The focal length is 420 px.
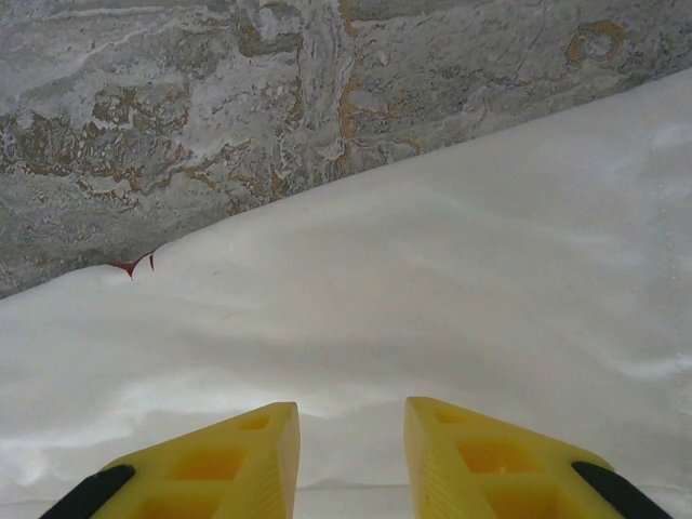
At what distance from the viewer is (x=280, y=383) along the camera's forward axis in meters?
0.157

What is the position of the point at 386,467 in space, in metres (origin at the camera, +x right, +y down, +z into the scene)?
(0.014, 0.074, 0.150)

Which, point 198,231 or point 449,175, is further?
point 198,231

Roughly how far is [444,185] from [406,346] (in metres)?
0.056

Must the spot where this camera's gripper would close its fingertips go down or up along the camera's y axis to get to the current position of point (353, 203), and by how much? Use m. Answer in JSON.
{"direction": "up", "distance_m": 0.054}

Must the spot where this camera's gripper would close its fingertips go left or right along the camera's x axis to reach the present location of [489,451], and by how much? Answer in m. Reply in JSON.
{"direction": "right", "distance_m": 0.023}

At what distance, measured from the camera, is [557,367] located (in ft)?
0.432

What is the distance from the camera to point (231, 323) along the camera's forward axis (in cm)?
16.3

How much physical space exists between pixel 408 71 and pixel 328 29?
0.032 m

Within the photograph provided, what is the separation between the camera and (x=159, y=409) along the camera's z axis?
0.553 feet

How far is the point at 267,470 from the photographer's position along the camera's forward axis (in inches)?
2.55

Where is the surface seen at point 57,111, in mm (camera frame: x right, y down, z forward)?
(-128, -65, 184)

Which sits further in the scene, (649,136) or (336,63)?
(336,63)

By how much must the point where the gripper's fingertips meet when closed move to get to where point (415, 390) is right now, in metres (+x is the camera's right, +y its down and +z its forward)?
(0.023, 0.010, 0.054)

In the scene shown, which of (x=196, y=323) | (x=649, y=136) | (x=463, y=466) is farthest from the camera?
(x=196, y=323)

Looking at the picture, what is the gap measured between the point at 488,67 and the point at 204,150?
0.105m

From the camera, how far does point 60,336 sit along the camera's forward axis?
0.188 meters

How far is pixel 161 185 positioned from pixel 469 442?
152 millimetres

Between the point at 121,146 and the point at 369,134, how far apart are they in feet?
0.353

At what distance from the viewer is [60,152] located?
187mm

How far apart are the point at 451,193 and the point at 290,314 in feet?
0.239

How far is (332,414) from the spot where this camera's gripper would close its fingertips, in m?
0.066

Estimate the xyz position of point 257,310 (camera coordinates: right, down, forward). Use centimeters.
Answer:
(-3.4, 1.9, 16.1)

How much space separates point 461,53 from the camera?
0.424 feet

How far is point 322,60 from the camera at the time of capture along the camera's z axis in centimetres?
14.3

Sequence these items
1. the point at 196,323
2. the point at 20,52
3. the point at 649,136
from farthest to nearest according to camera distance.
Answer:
the point at 20,52 > the point at 196,323 > the point at 649,136
